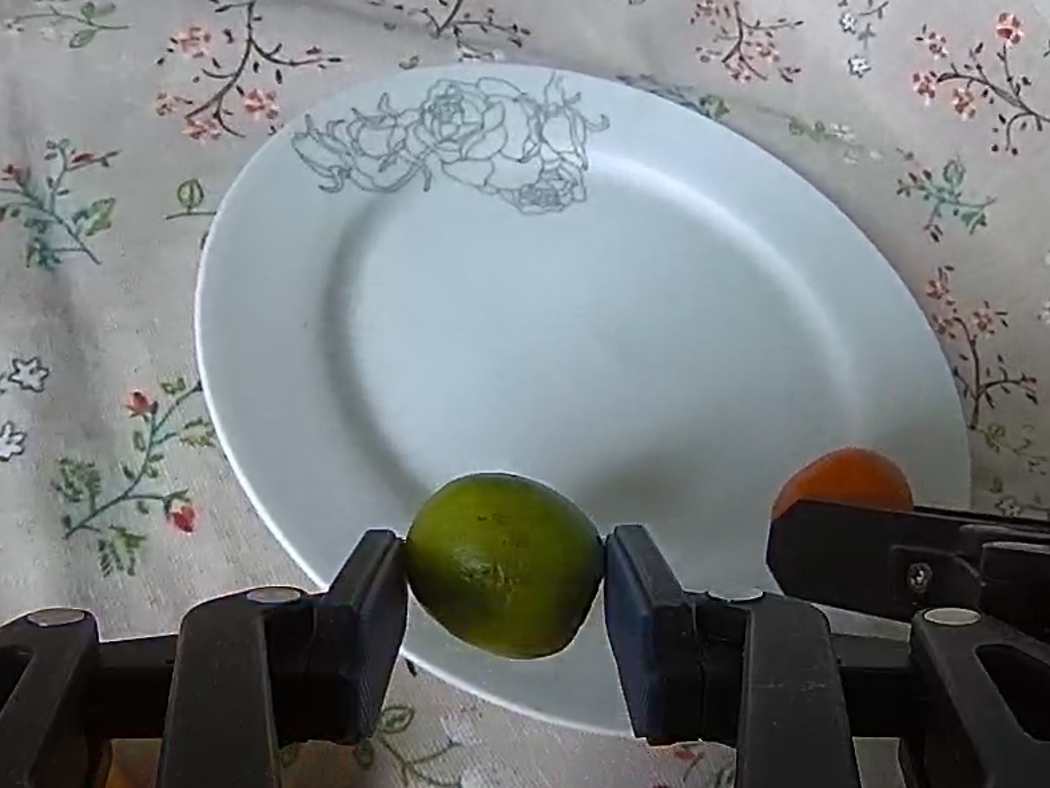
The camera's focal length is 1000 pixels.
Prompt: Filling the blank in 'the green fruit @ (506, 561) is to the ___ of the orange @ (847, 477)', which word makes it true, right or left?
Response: Left.

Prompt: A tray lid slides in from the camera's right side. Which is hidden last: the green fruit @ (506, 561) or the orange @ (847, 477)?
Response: The green fruit.

